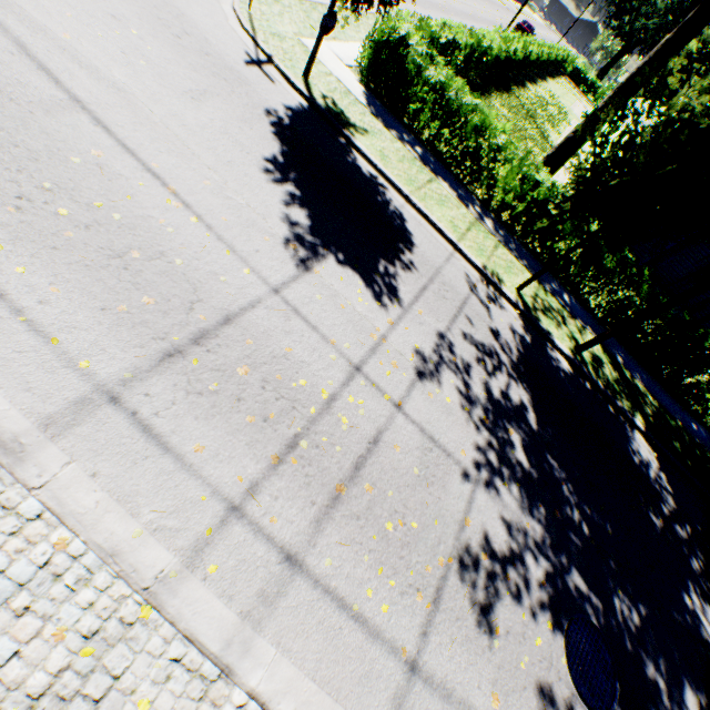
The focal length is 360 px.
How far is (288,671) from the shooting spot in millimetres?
3453

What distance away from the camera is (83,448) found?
11.4 feet

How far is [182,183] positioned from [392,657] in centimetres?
712

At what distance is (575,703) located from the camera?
4.82 metres

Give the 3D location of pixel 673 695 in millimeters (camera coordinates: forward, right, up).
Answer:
(5777, 5191, -5534)

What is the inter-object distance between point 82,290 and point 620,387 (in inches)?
488

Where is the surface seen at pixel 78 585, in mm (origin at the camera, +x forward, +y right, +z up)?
(3014, -2350, -1954)

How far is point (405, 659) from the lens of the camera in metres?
4.03

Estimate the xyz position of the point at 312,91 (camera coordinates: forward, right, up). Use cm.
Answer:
(923, -111, 685)

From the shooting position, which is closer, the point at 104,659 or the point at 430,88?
the point at 104,659

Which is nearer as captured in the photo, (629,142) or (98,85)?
(98,85)

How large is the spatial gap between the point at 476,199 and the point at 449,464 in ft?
30.0

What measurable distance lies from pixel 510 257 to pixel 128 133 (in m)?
9.61

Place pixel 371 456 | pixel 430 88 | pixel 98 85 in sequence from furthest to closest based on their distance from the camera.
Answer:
pixel 430 88 > pixel 98 85 > pixel 371 456

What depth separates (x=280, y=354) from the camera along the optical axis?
16.7ft

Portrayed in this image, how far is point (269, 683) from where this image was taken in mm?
3334

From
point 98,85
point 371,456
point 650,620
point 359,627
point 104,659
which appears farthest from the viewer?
point 650,620

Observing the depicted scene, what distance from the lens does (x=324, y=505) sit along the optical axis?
14.4 feet

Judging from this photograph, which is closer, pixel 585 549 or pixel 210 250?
pixel 210 250

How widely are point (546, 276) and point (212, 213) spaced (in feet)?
32.9

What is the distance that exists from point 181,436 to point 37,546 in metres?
1.41

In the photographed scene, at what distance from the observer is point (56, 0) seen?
6.22 m

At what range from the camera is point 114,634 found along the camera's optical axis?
2988 mm
